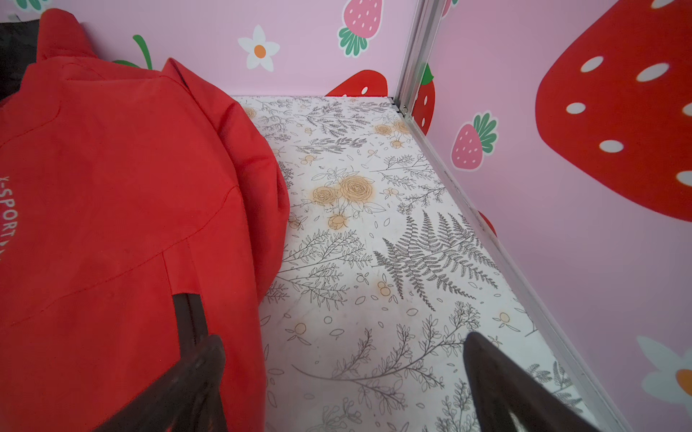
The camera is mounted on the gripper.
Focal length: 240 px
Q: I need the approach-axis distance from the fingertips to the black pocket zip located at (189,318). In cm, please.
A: Projected onto the approach axis, the distance from the fingertips to the black pocket zip located at (189,318) comes to 5.0 cm.
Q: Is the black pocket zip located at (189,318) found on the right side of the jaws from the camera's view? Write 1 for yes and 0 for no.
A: 0
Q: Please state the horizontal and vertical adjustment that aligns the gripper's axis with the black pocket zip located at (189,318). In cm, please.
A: In gripper coordinates, pointing the fingers straight at the black pocket zip located at (189,318) calls for a shift of 10.1 cm to the left and 4.1 cm down.
